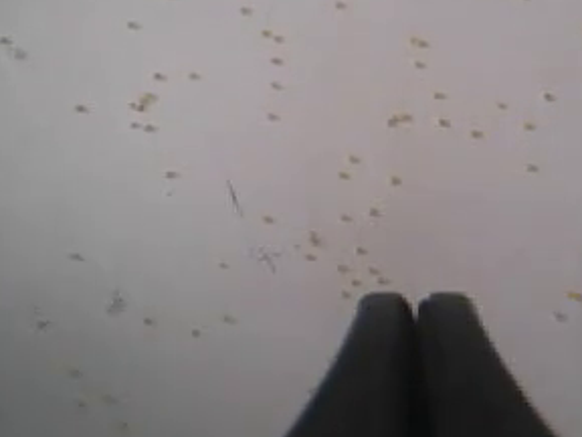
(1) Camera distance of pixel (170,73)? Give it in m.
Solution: 0.229 m.
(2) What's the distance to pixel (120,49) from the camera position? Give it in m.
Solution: 0.230 m.
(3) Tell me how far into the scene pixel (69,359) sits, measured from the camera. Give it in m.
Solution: 0.239 m.
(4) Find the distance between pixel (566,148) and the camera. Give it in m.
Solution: 0.216 m.
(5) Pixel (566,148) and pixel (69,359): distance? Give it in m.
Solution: 0.122 m.
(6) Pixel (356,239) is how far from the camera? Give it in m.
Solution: 0.225 m.
